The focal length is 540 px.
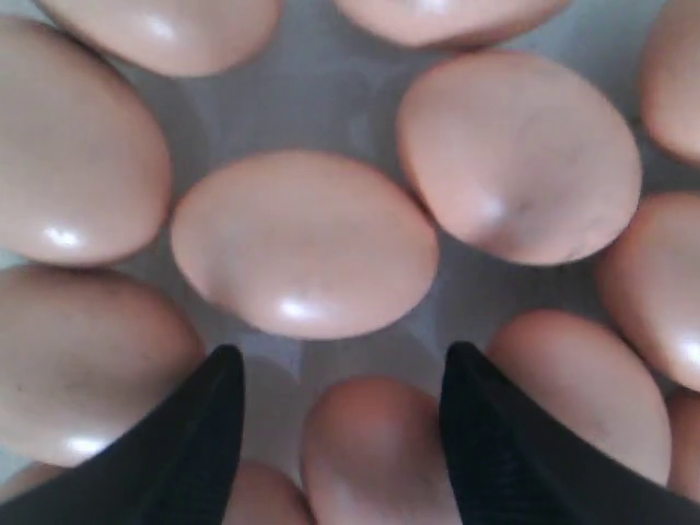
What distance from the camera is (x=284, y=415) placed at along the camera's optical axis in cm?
15.7

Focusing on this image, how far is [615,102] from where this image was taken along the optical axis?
0.15 meters

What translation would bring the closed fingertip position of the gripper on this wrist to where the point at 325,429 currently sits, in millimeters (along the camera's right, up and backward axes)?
(-5, -10, 0)

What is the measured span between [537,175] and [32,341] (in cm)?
10.7

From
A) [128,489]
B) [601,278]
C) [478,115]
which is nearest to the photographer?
[128,489]

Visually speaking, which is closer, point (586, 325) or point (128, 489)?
point (128, 489)

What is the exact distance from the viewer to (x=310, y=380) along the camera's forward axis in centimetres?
15.6

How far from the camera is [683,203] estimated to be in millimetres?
129

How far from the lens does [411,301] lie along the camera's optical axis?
0.372 feet

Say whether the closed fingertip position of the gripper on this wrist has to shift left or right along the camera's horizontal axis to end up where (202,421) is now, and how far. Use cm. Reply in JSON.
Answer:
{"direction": "left", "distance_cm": 2.3}

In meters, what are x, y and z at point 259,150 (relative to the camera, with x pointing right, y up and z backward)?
(-0.024, 0.024, -0.144)

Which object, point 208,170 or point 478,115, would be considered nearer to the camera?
point 478,115

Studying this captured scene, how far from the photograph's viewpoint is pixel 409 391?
0.12m

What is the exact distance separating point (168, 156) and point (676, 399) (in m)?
0.14

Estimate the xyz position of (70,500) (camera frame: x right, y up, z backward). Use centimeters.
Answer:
(-3.2, -3.0, -6.3)

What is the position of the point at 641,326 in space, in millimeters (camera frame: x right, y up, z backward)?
(68, -20, -126)

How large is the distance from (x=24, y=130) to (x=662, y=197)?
0.463 ft

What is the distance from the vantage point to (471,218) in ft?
0.36

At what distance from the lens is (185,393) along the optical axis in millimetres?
93

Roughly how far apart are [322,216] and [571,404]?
62mm

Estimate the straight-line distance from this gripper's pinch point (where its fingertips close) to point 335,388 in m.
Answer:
0.007

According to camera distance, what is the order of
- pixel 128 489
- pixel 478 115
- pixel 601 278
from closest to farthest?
pixel 128 489 < pixel 478 115 < pixel 601 278

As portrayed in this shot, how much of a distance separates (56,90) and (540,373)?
0.11m

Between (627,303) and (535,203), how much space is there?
43 mm

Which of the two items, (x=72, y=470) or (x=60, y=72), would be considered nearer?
(x=72, y=470)

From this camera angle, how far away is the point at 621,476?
70 millimetres

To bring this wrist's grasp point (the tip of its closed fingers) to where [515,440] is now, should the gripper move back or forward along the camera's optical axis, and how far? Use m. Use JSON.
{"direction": "back", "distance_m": 0.040}
